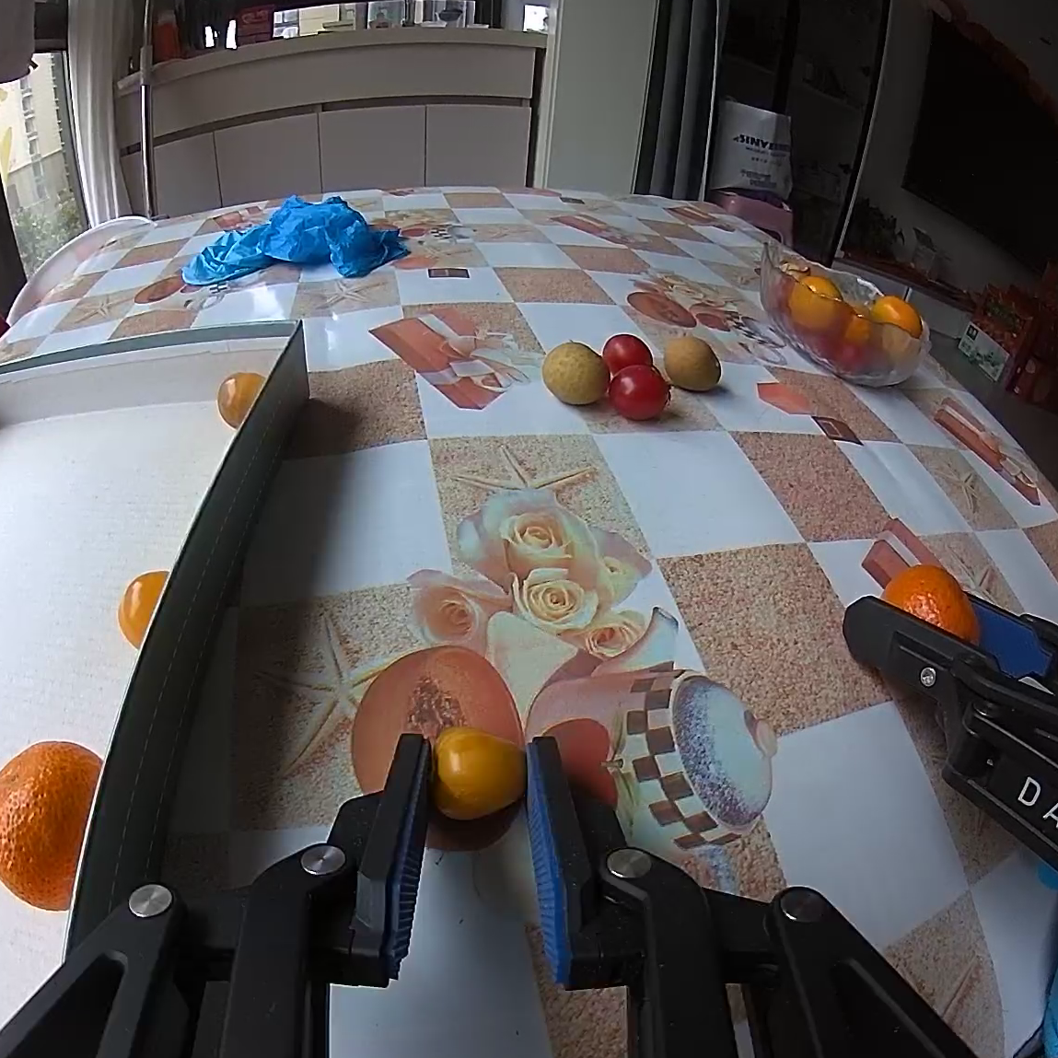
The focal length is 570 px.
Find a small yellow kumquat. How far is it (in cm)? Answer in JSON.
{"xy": [474, 772], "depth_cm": 11.2}
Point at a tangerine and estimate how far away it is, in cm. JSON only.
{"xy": [37, 822], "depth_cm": 7.7}
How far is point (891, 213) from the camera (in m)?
1.587
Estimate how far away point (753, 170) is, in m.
1.173
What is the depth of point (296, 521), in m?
0.175
